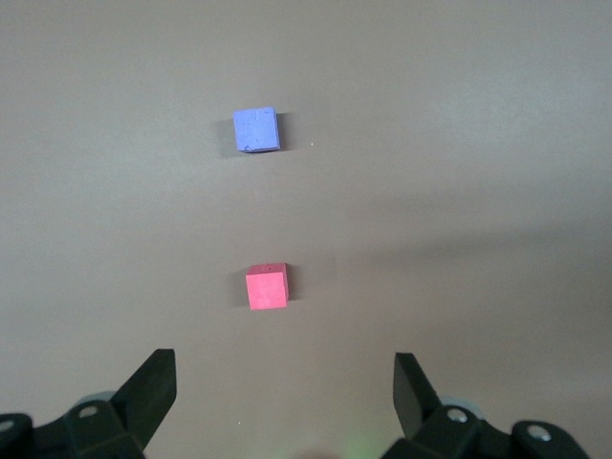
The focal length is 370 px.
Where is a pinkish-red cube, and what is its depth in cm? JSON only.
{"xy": [268, 286], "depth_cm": 59.3}
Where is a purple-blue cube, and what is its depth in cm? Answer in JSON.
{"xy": [255, 129], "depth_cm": 55.3}
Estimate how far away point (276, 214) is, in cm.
63.1
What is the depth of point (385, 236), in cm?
63.9
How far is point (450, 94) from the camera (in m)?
0.600
